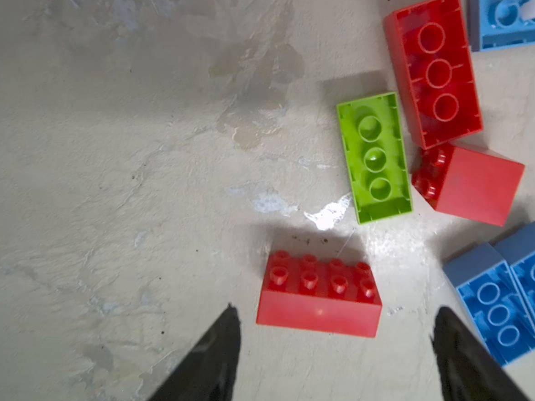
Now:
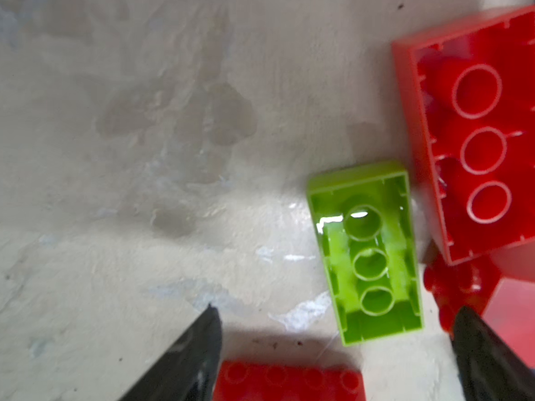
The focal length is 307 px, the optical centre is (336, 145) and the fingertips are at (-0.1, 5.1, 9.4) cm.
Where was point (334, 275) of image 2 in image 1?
[352, 169]
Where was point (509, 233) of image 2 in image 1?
[460, 129]
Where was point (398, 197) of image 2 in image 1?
[391, 110]
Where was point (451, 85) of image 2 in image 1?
[417, 34]
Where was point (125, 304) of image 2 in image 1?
[207, 202]
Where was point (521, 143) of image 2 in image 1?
[460, 69]
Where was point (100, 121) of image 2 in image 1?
[211, 66]
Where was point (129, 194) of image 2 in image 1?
[221, 116]
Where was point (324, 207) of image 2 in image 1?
[345, 115]
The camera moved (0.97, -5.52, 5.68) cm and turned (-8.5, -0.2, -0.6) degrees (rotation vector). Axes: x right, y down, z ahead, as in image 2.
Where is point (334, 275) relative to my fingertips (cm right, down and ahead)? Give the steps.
Same point in image 1: (352, 169)
Lens distortion: small
Without the rotation = (352, 169) rotated by (8.5, 0.2, 0.6) degrees = (353, 124)
Disparity in y = 124 - 275 = -151 px
Pixels from centre = 124 - 145 = -21 px
Depth = (focal length * move down - pixels from centre * move ahead) / disparity = (307 * (-5.52) - (-21) * 5.68) / (-151) = (-1694.64 - (-119.28)) / (-151) = -1575.36 / (-151) = 10.4 cm
Right of the camera: about -0.1 cm
Down from the camera: about 4.1 cm
From the fingertips = (right, down, depth) - fingertips = (-0.1, 4.1, 10.4) - (-0.1, 5.1, 9.4) = (0.0, -1.0, 1.0) cm
If I closed now, would that point be between the fingertips? maybe
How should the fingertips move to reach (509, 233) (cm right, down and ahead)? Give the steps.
Same point in image 1: (460, 129)
Lens distortion: small
Without the rotation = (460, 129) rotated by (8.5, 0.2, 0.6) degrees = (464, 84)
Disparity in y = 84 - 233 = -149 px
Pixels from centre = 84 - 145 = -61 px
Depth = (focal length * move down - pixels from centre * move ahead) / disparity = (307 * (-5.52) - (-61) * 5.68) / (-149) = (-1694.64 - (-346.48)) / (-149) = -1348.16 / (-149) = 9.0 cm
Right of the camera: about 5.1 cm
Down from the camera: about 2.4 cm
From the fingertips = (right, down, depth) - fingertips = (5.1, 2.4, 9.0) - (-0.1, 5.1, 9.4) = (5.2, -2.7, -0.4) cm
If I closed now, would that point be between the fingertips? no
